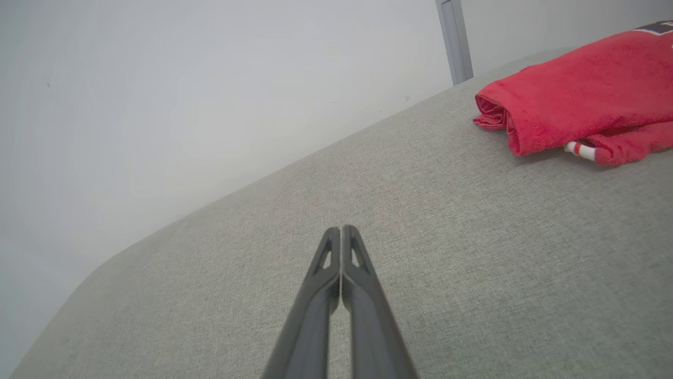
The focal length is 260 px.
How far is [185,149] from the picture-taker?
576 mm

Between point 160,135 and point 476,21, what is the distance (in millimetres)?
732

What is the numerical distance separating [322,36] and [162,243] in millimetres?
486

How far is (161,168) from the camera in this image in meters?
0.582

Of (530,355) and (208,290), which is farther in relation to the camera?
(208,290)

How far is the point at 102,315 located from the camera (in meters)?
0.351

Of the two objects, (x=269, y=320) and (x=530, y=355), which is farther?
(x=269, y=320)

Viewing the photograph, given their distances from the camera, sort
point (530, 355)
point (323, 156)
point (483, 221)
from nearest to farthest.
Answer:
point (530, 355) → point (483, 221) → point (323, 156)

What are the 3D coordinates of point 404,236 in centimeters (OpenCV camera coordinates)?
(5.7, 3.9, 21.3)

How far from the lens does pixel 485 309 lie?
0.154 metres

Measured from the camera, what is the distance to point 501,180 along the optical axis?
21.0cm

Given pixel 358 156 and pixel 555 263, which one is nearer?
pixel 555 263

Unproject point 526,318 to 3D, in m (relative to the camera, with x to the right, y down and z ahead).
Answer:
(0.107, 0.073, 0.142)

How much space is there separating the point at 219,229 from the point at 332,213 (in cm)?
18.5

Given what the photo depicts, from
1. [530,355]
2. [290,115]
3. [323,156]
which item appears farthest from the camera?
[290,115]

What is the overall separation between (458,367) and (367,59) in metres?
0.554

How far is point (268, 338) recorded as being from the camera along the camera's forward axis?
20.3 centimetres

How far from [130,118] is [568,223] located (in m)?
0.708

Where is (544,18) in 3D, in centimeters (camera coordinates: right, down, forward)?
(45.8, -37.5, 54.3)

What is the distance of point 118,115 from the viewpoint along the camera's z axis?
523mm

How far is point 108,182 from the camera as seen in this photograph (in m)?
0.569

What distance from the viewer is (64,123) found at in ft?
1.661

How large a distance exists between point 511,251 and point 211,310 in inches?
10.38
